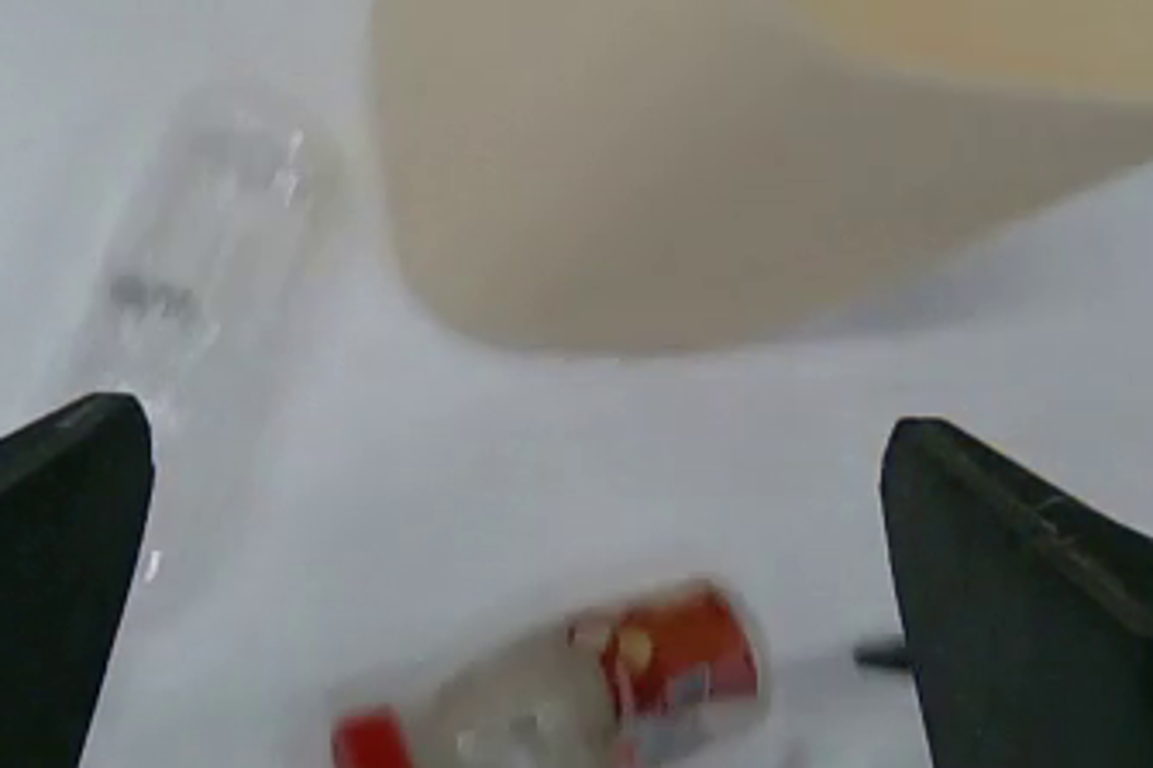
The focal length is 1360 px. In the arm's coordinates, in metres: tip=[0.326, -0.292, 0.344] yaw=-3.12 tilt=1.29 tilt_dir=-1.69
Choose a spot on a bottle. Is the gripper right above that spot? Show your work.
Bottle: at (614, 690)
Spot straight below the gripper: (88, 682)
Gap right in the image ≈ 0.159 m
Gap up in the image ≈ 0.002 m
Image right, in the arm's axes = (cos(yaw), sin(yaw)) = (cos(-3.12), sin(-3.12)) = (-1.000, -0.022)
Image up, in the arm's axes = (-sin(yaw), cos(yaw)) = (0.022, -1.000)
Move = gap right × image right + gap up × image up = 0.159 × (-1.000, -0.022) + 0.002 × (0.022, -1.000) = (-0.159, -0.005) m
Target = tip + move = (0.326, -0.292) + (-0.159, -0.005) = (0.167, -0.297) m
Distance to move = √((-0.159)² + (-0.005)²) = 0.159 m
Lined up (within 0.02 m)? 0.159 ≥ 0.02, so no
